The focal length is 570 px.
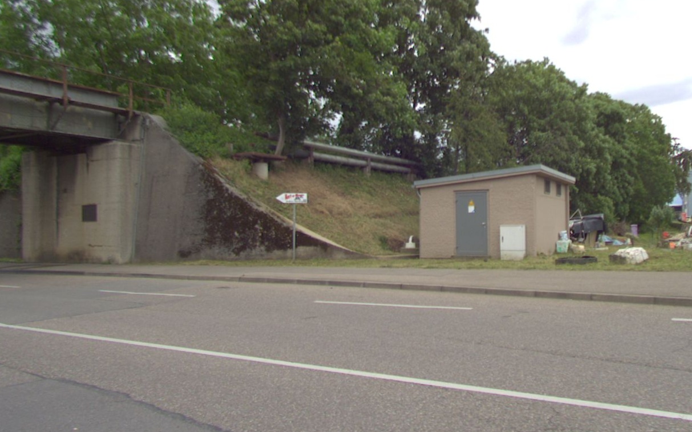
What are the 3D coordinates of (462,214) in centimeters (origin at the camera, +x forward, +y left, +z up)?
(1980, -415, 6)

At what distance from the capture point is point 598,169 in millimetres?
45249

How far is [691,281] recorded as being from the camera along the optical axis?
10.0m

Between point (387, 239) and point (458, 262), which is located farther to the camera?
point (387, 239)

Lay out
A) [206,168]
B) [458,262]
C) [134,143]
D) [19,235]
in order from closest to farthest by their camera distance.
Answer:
1. [458,262]
2. [206,168]
3. [134,143]
4. [19,235]

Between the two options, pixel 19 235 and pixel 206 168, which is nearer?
pixel 206 168

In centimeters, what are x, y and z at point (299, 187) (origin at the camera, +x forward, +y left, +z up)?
(2449, 192, 116)

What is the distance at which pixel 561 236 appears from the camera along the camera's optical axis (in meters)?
21.9

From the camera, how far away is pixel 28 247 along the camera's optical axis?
80.5 ft

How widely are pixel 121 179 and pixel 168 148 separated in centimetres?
200

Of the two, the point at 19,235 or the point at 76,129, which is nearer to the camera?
the point at 76,129

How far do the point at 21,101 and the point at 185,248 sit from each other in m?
6.71

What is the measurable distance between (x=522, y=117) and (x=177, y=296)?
1467 inches

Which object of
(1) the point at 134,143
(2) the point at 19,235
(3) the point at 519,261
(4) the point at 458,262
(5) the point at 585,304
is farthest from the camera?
(2) the point at 19,235

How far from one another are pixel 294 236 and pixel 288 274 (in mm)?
2394

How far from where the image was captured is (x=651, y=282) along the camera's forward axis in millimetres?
10298

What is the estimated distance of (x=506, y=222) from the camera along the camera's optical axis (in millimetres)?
18856

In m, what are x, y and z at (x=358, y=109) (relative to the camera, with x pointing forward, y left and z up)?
(25.33, -0.61, 4.59)

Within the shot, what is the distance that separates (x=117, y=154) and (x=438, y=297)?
50.1 ft

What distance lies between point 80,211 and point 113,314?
44.4 ft

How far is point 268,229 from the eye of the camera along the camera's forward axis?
65.4 ft

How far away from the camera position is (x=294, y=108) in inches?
925

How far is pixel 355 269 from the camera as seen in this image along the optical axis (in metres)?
17.7
